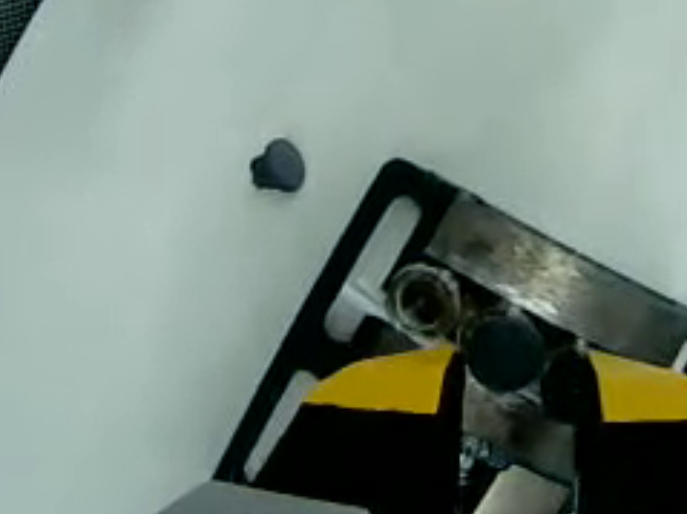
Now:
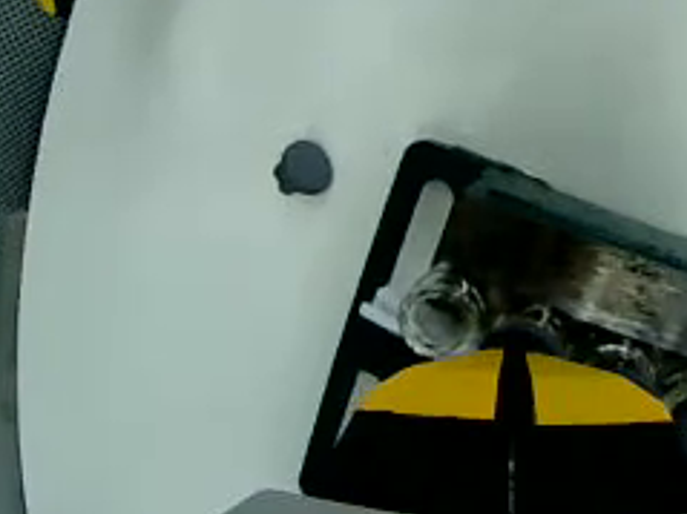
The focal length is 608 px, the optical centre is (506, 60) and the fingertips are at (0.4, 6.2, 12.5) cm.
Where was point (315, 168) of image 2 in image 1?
[293, 167]
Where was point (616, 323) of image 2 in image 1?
[579, 327]
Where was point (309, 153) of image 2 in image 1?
[288, 152]
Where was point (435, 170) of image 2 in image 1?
[406, 187]
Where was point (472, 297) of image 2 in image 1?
[456, 293]
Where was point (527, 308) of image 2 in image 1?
[498, 309]
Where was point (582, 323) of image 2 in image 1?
[549, 324]
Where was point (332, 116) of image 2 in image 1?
[311, 123]
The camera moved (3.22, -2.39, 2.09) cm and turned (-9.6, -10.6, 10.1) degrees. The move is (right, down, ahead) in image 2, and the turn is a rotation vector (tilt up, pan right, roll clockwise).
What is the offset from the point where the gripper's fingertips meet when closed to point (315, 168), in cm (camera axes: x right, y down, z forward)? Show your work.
In image 1: (293, 167)
Lens distortion: small
With the camera's turn undone = (293, 167) rotated by (9.6, 10.6, -10.1) degrees = (427, 86)
Shift in x = 427 - 315 = 112 px
Pixels from centre = 427 - 506 = -79 px
Depth = (focal length * move right - pixels from centre * move ahead) / shift = (608 * 3.22 - (-79) * 2.09) / 112 = (1957.76 - (-165.11)) / 112 = 2122.87 / 112 = 19.0 cm
Right of the camera ≈ -6.2 cm
Down from the camera ≈ 3.5 cm
Offset = (right, down, depth) - fingertips = (-6.2, 3.5, 19.0) - (0.4, 6.2, 12.5) = (-6.6, -2.7, 6.5) cm
Between the fingers? no
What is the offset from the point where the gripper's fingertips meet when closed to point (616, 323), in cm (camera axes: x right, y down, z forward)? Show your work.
In image 1: (579, 327)
Lens distortion: noticeable, but triangulation still works here
With the camera's turn undone = (579, 327) rotated by (9.6, 10.6, -10.1) degrees = (727, 196)
Shift in y = 196 - 323 = -127 px
Pixels from centre = 196 - 60 = 136 px
Depth = (focal length * move down - pixels from centre * move ahead) / shift = (608 * (-2.39) - 136 * 2.09) / (-127) = (-1453.12 - 284.24) / (-127) = -1737.36 / (-127) = 13.7 cm
Right of the camera ≈ 2.7 cm
Down from the camera ≈ 6.4 cm
Offset = (right, down, depth) - fingertips = (2.7, 6.4, 13.7) - (0.4, 6.2, 12.5) = (2.3, 0.2, 1.2) cm
Between the fingers? maybe
